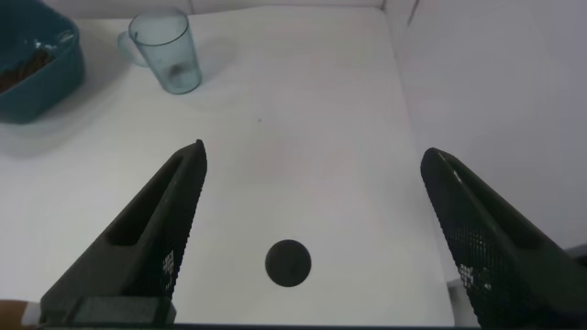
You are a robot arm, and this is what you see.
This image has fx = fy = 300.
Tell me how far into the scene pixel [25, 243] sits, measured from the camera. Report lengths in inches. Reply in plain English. Approximately 15.2 inches.
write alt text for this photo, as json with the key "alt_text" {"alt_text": "a white tabletop seen between two dark gripper fingers, with a clear glass mug and a teal container at the upper left and a black round spot near the bottom"}
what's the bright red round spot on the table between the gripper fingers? the round spot there is black, not red, and it's hard to say exactly what it is.
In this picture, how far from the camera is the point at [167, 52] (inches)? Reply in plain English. 16.5 inches from the camera.
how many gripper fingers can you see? there are two gripper fingers, one on each side.
